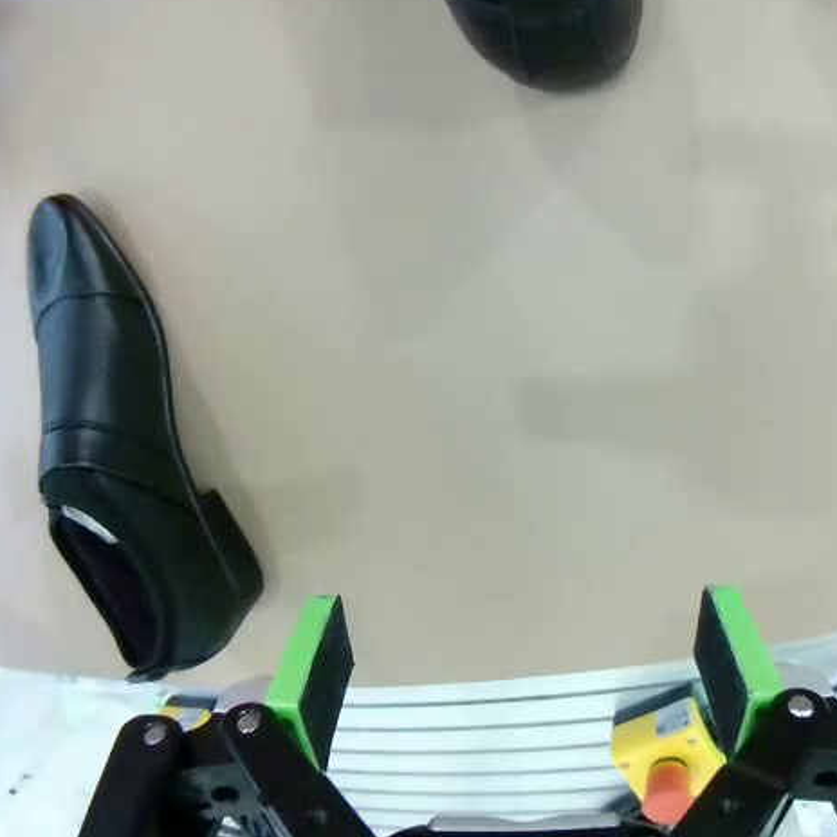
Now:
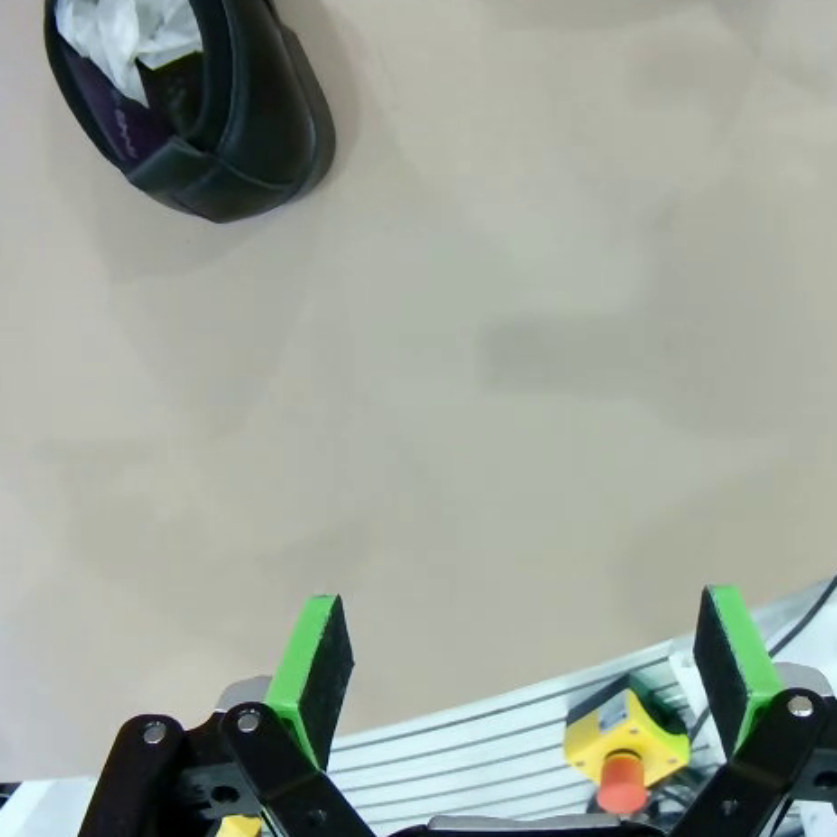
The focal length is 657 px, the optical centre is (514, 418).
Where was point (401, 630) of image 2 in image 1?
[531, 578]
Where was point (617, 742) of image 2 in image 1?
[669, 749]
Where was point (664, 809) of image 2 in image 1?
hidden
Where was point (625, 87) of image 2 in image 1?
out of view
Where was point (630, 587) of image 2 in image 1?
[783, 575]
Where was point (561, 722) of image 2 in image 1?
[609, 720]
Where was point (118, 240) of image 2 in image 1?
[343, 85]
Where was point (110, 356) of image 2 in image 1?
[291, 206]
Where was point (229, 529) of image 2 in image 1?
[372, 427]
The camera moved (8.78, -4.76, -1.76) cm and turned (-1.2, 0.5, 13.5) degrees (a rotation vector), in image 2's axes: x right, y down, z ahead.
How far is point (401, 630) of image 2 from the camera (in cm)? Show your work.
Match in image 1: (531, 578)
Lens distortion: too large to triangulate
Depth ≈ 35.2 cm
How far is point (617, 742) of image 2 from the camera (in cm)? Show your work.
Match in image 1: (669, 749)
Lens distortion: too large to triangulate
Depth ≈ 46.6 cm
